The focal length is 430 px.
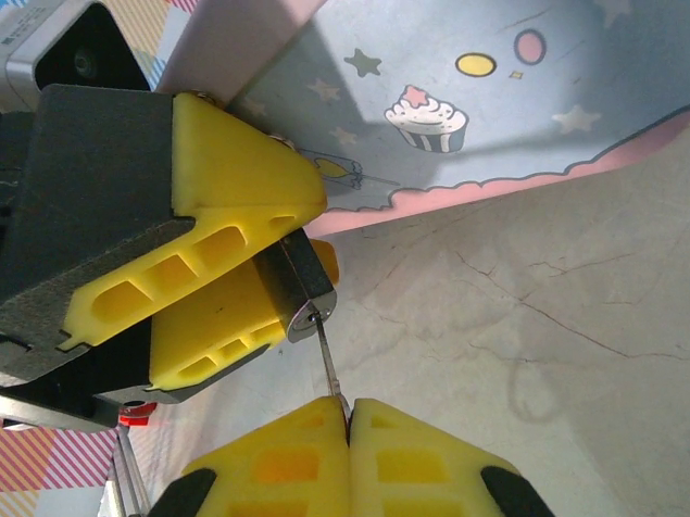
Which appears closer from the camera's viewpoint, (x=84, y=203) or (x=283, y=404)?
(x=84, y=203)

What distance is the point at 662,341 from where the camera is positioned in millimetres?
91

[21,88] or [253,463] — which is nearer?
[253,463]

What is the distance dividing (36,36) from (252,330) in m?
0.11

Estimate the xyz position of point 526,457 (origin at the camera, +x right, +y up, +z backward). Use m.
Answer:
(0.047, -0.051, -0.109)

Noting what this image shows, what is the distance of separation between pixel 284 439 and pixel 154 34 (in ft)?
2.31

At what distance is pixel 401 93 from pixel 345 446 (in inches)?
2.68

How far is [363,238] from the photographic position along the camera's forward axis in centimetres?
19.4

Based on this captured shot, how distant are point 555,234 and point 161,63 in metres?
0.66

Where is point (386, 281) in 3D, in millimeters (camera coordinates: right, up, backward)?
(17, -10, -174)

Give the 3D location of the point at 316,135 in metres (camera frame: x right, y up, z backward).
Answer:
(-0.007, 0.029, -0.102)

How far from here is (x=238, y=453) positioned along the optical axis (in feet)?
0.22

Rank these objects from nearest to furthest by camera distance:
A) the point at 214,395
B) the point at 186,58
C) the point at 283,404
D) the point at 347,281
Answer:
the point at 186,58 → the point at 347,281 → the point at 283,404 → the point at 214,395

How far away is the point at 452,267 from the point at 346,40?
86mm

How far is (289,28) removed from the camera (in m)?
0.08

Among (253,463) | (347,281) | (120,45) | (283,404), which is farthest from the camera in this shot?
(283,404)

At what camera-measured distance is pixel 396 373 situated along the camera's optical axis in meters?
0.16

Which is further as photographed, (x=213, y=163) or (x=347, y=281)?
(x=347, y=281)

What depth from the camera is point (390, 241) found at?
177mm

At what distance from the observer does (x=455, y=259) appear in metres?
0.15

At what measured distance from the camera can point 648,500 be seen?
0.285 feet

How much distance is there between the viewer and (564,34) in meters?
0.07
